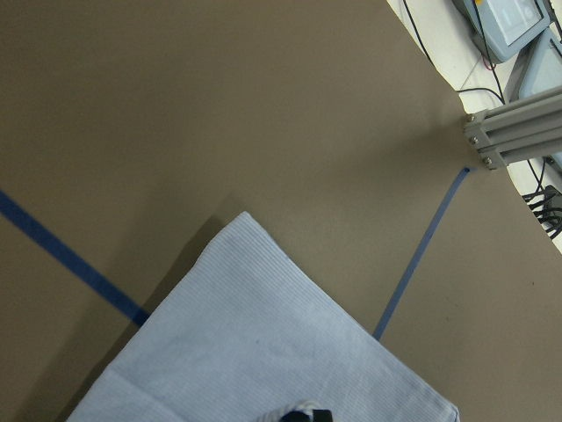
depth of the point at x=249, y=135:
33.4 centimeters.
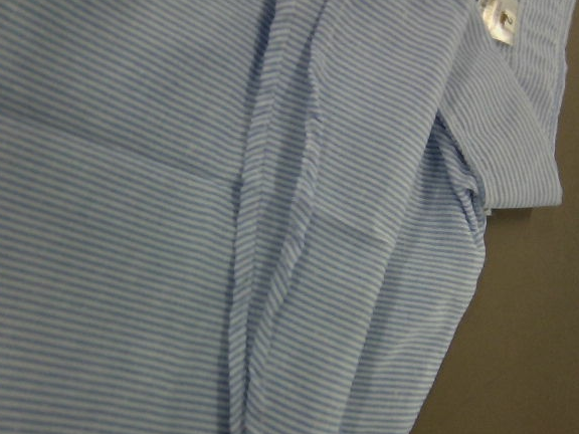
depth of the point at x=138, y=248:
14.8 centimeters.
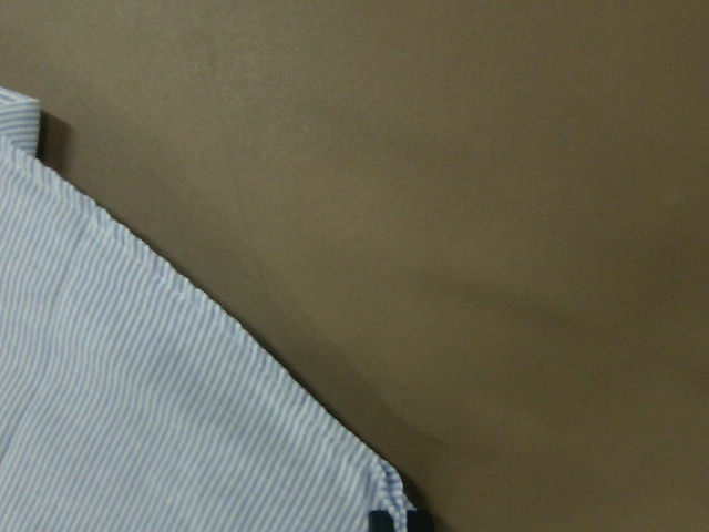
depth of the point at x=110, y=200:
18.5 centimeters.
